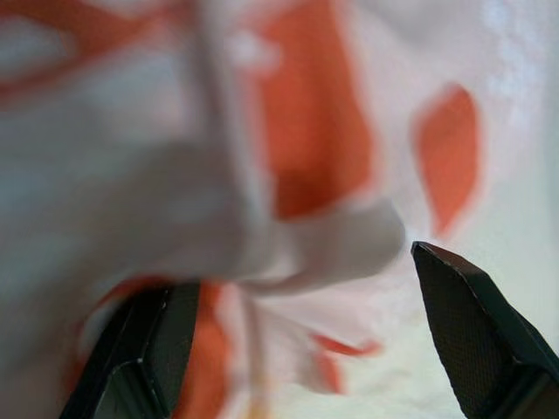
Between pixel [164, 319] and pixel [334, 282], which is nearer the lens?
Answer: Pixel [164, 319].
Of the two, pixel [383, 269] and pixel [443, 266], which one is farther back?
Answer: Pixel [383, 269].
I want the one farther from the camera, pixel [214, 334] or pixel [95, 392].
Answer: Pixel [214, 334].
